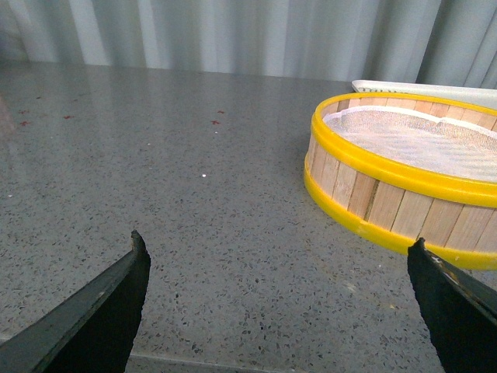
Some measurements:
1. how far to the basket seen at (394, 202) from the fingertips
Around 15.2 cm, I'd say.
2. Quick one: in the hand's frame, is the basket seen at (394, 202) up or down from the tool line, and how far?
Go 4.7 cm down.
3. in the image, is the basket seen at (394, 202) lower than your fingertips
No.
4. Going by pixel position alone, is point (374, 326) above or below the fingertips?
In the picture, point (374, 326) is below the fingertips.
